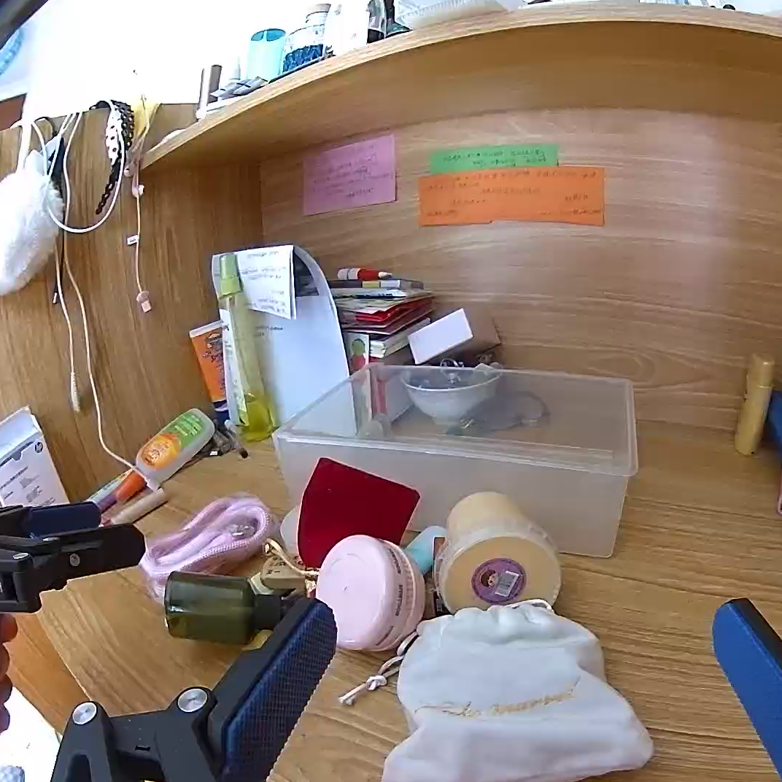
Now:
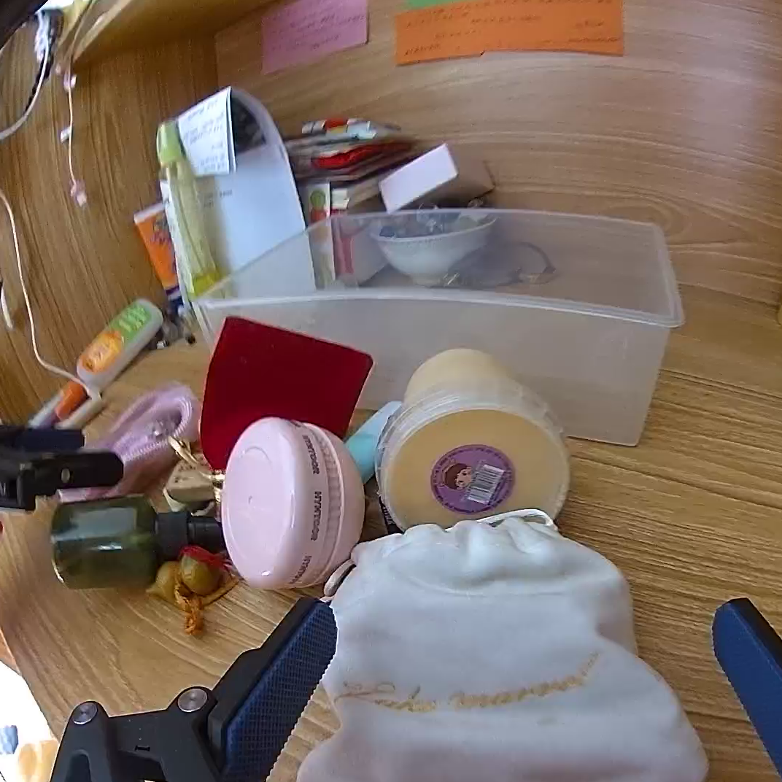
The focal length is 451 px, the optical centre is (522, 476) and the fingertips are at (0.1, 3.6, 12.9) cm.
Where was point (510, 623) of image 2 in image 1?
[526, 663]
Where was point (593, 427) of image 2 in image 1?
[577, 544]
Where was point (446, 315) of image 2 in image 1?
[474, 467]
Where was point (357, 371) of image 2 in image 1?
[408, 503]
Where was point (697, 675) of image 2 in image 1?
[650, 704]
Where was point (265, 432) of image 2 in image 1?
[359, 545]
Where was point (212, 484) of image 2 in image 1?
[304, 577]
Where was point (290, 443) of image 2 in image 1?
[380, 553]
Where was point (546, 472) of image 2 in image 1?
[546, 577]
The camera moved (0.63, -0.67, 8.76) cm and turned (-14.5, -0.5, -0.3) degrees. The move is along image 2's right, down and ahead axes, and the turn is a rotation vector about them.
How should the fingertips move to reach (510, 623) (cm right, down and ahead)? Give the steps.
Same point in image 1: (526, 663)
Lens distortion: too large to triangulate
Depth by eye ≈ 12.0 cm
Right of the camera ≈ -0.3 cm
Down from the camera ≈ 4.1 cm
From the fingertips = (right, down, depth) - fingertips = (-0.3, 4.1, 12.0) - (0.1, 3.6, 12.9) = (-0.4, 0.5, -0.9) cm
Between the fingers? yes
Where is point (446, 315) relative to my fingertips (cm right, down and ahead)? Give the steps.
Same point in image 1: (474, 467)
Lens distortion: too large to triangulate
Depth by eye ≈ 18.0 cm
Right of the camera ≈ -3.2 cm
Down from the camera ≈ -6.8 cm
From the fingertips = (right, down, depth) - fingertips = (-3.2, -6.8, 18.0) - (0.1, 3.6, 12.9) = (-3.3, -10.4, 5.1) cm
Between the fingers? no
